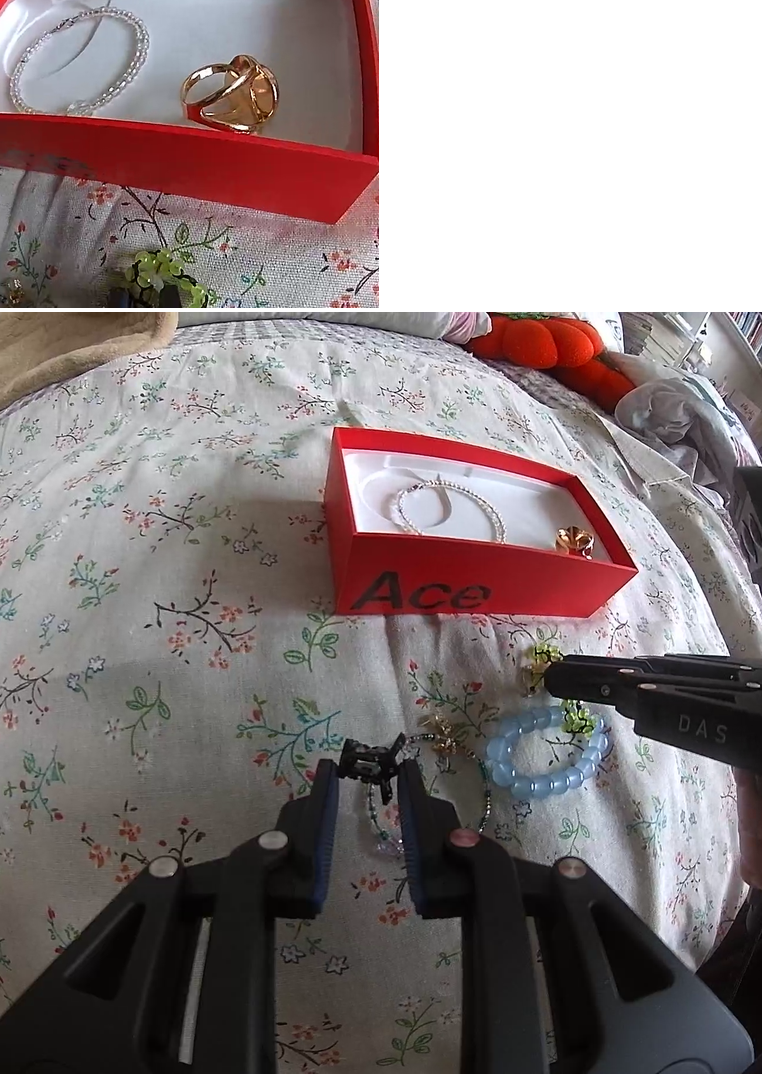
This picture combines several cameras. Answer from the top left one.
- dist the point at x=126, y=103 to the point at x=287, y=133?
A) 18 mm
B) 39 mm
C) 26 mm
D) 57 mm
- D)
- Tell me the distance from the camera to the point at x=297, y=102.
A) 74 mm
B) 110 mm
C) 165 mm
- B)
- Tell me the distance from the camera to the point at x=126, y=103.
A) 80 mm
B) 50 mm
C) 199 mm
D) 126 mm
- D)
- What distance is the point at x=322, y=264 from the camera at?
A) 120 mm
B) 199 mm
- A)
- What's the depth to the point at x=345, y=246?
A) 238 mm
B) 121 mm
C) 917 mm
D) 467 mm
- B)
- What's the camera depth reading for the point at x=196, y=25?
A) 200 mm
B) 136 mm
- B)
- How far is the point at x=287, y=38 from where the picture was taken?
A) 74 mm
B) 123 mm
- B)
